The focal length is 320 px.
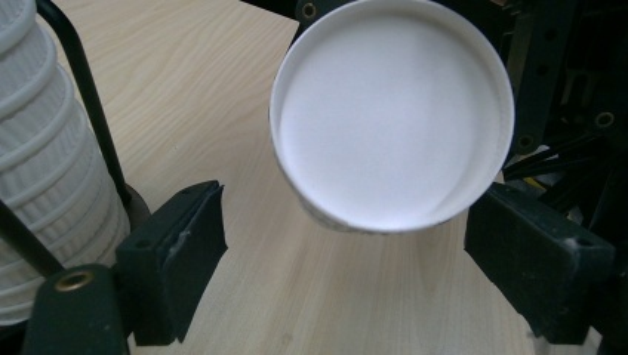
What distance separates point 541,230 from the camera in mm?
67

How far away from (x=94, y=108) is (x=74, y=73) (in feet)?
0.057

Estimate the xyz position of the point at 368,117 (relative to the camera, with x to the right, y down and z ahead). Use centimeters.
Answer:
(1.4, -1.5, 8.2)

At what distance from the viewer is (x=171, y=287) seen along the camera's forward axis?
65mm

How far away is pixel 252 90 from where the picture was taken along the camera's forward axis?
12.62 inches

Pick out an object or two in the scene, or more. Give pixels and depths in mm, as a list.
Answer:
- black rod (89,95): 138 mm

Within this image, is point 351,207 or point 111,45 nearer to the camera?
point 351,207

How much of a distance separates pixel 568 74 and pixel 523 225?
0.205ft

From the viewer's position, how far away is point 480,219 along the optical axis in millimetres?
83

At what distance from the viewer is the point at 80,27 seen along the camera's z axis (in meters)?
0.333

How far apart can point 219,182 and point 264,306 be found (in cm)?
9.7

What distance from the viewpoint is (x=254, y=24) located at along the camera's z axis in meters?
0.419

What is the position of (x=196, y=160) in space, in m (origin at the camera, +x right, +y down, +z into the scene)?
(-0.090, -0.013, 0.246)

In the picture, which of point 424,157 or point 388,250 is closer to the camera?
point 424,157

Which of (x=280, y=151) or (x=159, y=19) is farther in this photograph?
(x=159, y=19)

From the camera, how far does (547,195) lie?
4.105 feet

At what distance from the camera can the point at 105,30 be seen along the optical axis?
0.339 metres

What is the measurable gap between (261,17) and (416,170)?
42.6 cm
